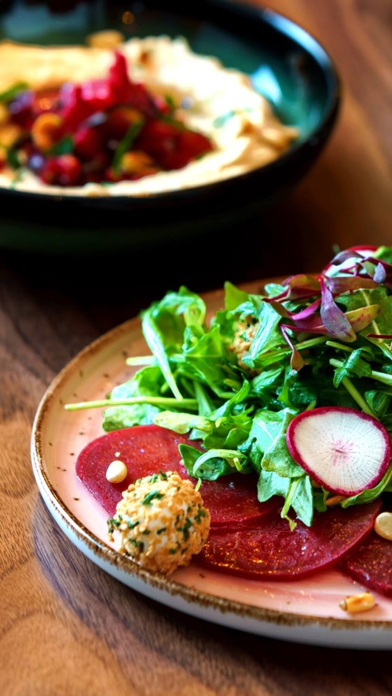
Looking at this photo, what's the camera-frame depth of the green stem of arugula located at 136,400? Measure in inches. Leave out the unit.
16.6
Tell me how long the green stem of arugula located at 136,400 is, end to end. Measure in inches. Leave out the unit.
1.9
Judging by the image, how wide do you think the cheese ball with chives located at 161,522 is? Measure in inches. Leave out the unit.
1.3
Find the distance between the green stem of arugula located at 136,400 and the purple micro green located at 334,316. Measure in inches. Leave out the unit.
3.2
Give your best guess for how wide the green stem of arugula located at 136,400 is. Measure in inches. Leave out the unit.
0.1
